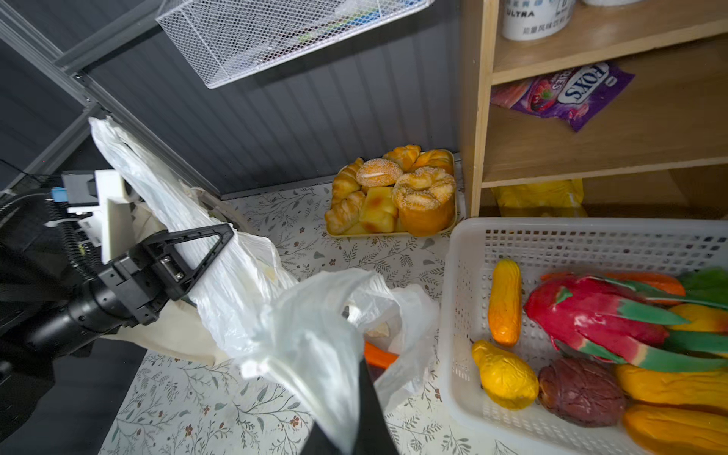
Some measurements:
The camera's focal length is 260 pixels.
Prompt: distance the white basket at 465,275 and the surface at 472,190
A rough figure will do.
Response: 13 cm.

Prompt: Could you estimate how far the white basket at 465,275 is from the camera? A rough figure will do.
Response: 41 cm.

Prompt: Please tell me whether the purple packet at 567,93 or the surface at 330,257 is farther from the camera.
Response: The surface at 330,257.

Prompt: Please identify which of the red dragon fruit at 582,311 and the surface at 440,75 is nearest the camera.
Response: The red dragon fruit at 582,311.

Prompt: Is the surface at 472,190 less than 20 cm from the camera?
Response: No.

